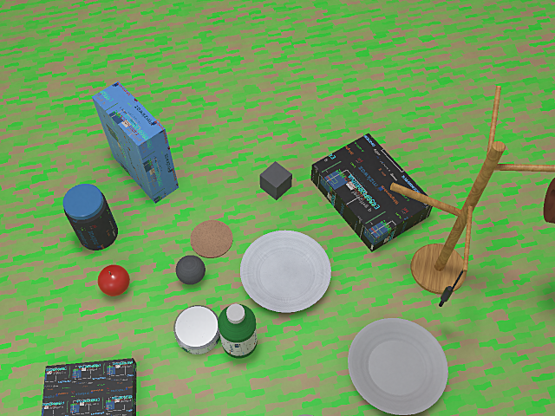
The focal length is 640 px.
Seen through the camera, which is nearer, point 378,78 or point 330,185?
point 330,185

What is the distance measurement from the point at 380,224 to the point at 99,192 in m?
0.536

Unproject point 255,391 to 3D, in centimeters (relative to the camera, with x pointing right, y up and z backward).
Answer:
(-3.9, -32.3, -112.9)

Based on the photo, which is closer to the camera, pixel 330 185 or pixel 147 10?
pixel 330 185

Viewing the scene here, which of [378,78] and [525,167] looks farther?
[378,78]

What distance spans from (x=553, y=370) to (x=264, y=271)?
546 mm

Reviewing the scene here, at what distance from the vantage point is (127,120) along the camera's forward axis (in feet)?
3.902

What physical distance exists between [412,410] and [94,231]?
659mm

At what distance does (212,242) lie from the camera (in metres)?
1.279

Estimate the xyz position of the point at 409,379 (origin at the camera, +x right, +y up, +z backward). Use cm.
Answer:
(23.3, -30.2, -113.9)

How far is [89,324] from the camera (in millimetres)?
1191

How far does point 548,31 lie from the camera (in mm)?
1592

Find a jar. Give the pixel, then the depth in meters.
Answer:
(90, 217), 1.169 meters

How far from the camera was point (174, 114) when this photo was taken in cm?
145.5

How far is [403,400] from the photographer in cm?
111.4

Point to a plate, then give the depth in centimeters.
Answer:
(285, 271), 124.6 centimeters

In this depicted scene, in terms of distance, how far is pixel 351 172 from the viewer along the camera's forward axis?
1304 millimetres

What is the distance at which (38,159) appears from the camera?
54.70 inches

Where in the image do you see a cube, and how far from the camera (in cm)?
(276, 180), 130.5 cm

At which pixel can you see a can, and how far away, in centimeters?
(197, 329), 115.1 centimeters

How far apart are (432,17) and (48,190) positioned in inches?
39.97
